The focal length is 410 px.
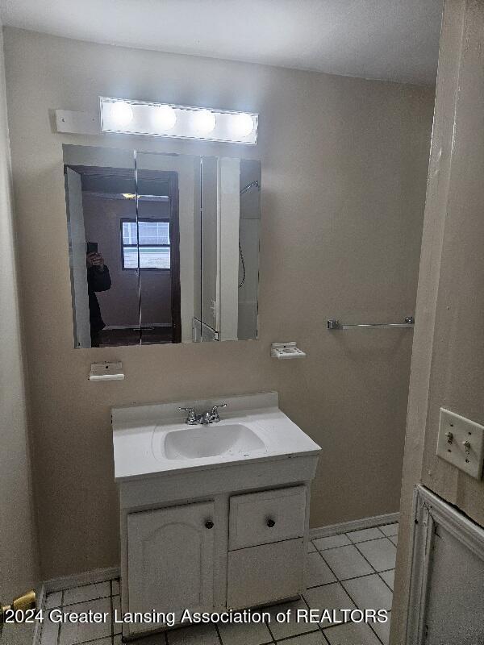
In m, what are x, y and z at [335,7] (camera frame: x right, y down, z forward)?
(0.31, -1.03, 1.34)

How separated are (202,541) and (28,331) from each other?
3.51ft

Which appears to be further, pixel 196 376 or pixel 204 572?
pixel 196 376

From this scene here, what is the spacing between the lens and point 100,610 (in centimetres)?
175

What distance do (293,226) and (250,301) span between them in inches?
15.6

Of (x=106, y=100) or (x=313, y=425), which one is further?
(x=313, y=425)

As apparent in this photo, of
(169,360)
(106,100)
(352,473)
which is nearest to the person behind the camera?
(106,100)

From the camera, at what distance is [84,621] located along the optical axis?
1699 mm

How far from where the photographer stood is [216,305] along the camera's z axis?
6.06ft

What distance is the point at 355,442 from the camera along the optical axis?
2184 millimetres

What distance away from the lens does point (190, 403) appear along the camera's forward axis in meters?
1.86

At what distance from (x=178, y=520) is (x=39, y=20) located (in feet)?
6.07

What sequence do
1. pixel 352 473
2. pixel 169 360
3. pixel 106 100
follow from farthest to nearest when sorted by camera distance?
pixel 352 473, pixel 169 360, pixel 106 100

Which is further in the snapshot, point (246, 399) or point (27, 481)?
point (246, 399)

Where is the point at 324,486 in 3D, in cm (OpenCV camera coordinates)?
(44, 87, 217)

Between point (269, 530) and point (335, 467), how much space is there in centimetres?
67

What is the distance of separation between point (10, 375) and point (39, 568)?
0.97m

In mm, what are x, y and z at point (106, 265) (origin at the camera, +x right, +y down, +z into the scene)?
(-554, -233, 1674)

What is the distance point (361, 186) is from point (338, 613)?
192cm

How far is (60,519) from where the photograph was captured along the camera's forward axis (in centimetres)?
181

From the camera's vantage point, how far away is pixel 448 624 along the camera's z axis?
851 millimetres

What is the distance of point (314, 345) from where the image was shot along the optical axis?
2.02m

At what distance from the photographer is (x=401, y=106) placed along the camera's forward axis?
6.37 feet
